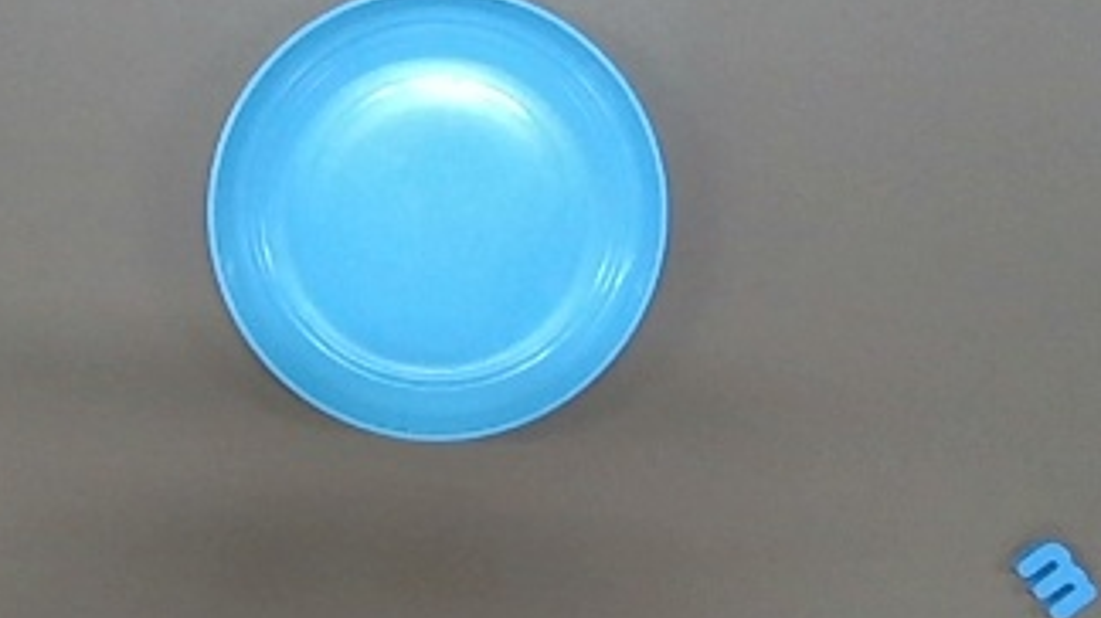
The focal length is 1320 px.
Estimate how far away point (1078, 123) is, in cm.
58.5
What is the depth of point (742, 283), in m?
0.594
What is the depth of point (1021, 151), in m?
0.586
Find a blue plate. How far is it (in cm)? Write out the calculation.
Pixel: (440, 191)
Edge pixels: (276, 374), (598, 52)
Size in the image = √((598 − 276)² + (374 − 52)²) = 455 px
True size ≈ 19.6 cm
Depth = focal length × true size / size in the image = 1320 × 19.6 / 455 = 56.9 cm
